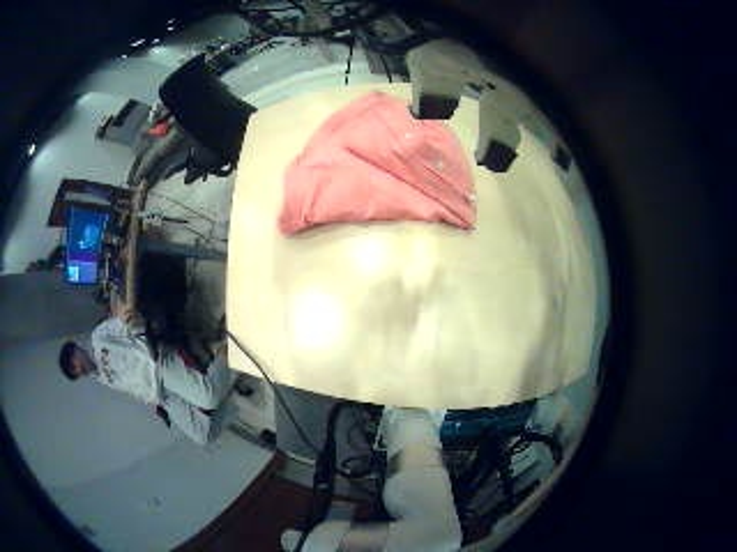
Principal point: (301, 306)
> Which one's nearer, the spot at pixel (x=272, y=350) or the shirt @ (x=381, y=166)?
the shirt @ (x=381, y=166)
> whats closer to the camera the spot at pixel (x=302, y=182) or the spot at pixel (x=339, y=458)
the spot at pixel (x=302, y=182)
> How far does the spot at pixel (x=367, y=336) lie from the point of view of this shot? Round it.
27 centimeters
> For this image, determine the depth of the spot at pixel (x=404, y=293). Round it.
24 centimeters
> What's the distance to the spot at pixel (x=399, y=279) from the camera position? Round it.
24 centimeters
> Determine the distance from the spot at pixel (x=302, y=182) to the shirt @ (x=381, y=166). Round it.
13 centimeters
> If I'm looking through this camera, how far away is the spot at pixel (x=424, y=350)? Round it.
23 centimeters
